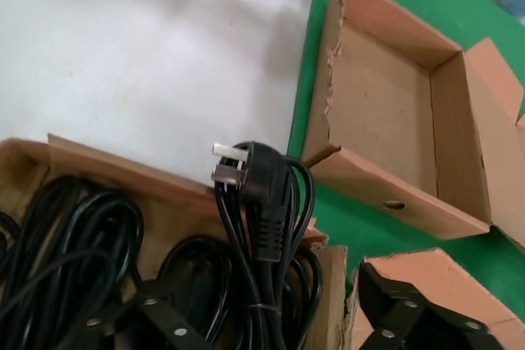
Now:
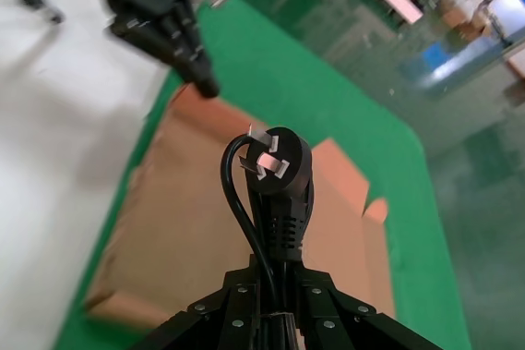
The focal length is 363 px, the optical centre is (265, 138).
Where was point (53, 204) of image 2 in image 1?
[252, 87]
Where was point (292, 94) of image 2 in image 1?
[430, 4]
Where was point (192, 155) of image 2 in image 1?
[355, 53]
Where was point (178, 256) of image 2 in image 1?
[361, 139]
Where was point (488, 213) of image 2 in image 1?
out of view
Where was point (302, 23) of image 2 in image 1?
out of view
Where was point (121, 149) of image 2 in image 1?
[293, 45]
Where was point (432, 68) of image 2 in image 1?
out of view
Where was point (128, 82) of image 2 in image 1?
out of view
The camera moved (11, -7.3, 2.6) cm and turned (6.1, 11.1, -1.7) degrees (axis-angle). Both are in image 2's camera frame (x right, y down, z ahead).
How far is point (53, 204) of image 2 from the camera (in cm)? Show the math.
Same point in image 1: (252, 87)
Lens distortion: small
Without the rotation = (252, 87) rotated by (-6.1, -11.1, 1.7) degrees = (182, 124)
Disparity in x = 182 - 53 = 129 px
Pixels from centre = 182 - 265 = -83 px
Depth = (focal length * move right - pixels from centre * move ahead) / disparity = (363 * 11 - (-83) * 2.6) / 129 = (3993 - (-215.8)) / 129 = 4208.8 / 129 = 32.6 cm
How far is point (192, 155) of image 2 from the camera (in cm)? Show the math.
Same point in image 1: (355, 53)
Lens distortion: small
Without the rotation = (355, 53) rotated by (-6.1, -11.1, 1.7) degrees = (284, 96)
Disparity in x = 284 - 192 = 92 px
Pixels from centre = 284 - 265 = 19 px
Depth = (focal length * move right - pixels from centre * move ahead) / disparity = (363 * 11 - 19 * 2.6) / 92 = (3993 - 49.4) / 92 = 3943.6 / 92 = 42.9 cm
